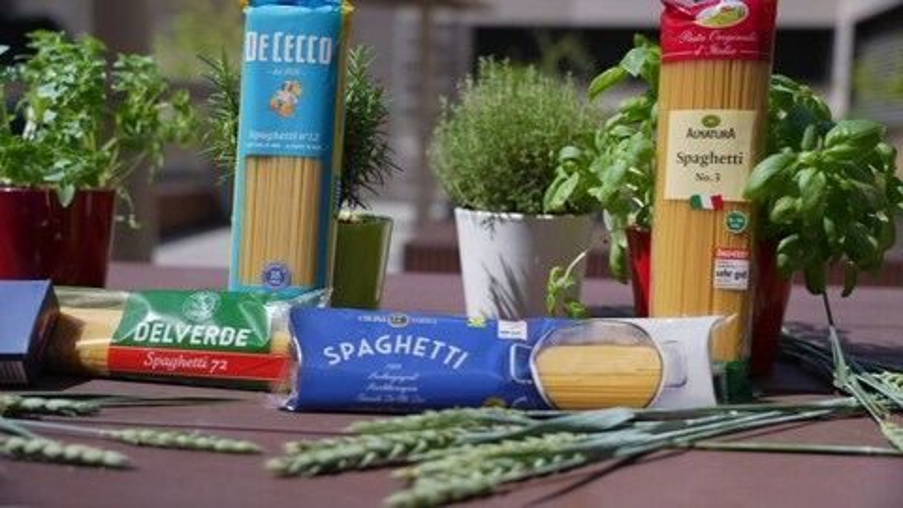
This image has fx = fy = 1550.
The range from the camera to the white flower pot at [516, 258] is 1.271 m.
Going straight from the red flower pot at [760, 301] to the spaghetti pasta at [174, 337] covers 0.425 m.
The distance from the camera to the red flower pot at [760, 301] comes out to 1.140 m.
Measured from the camera, the spaghetti pasta at [174, 337] is 1.085 m away.
From the camera's viewpoint, the farther of the spot at pixel [316, 271] and the spot at pixel [475, 428] is the spot at pixel [316, 271].
Relative to the camera, the spot at pixel [634, 192] sits at a depth of 1.177 m.
Relative to the camera, the spot at pixel [418, 362] sits at a depth of 1.027 m.
